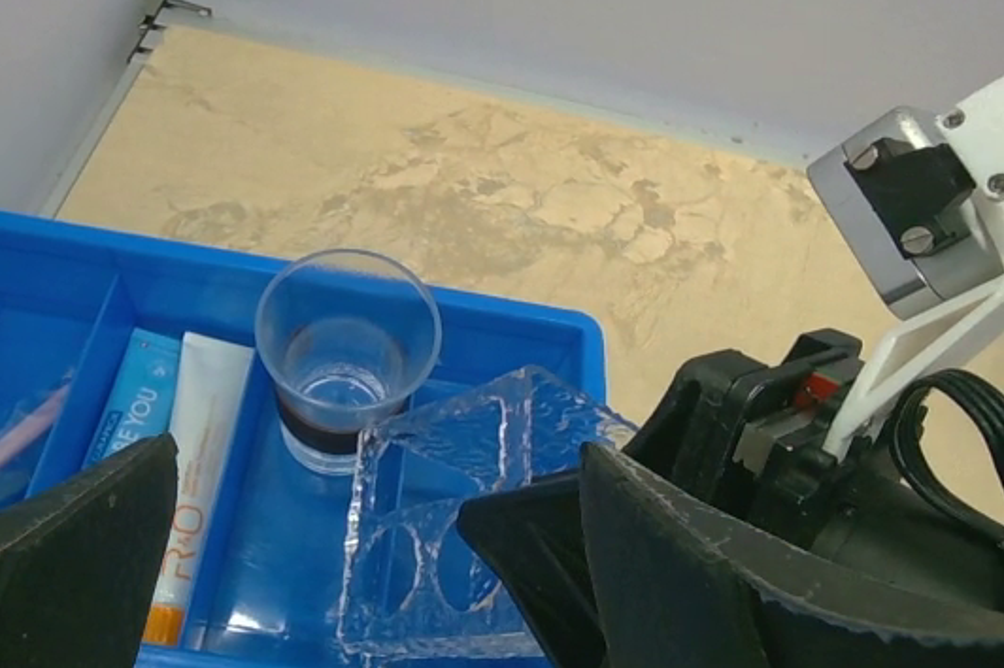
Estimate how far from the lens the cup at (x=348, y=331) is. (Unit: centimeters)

38.2 centimeters.

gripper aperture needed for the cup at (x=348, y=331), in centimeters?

8.0 centimeters.

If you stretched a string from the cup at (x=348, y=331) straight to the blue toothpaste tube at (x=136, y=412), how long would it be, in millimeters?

119 millimeters.

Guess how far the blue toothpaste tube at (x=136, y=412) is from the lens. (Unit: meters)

0.385 meters.

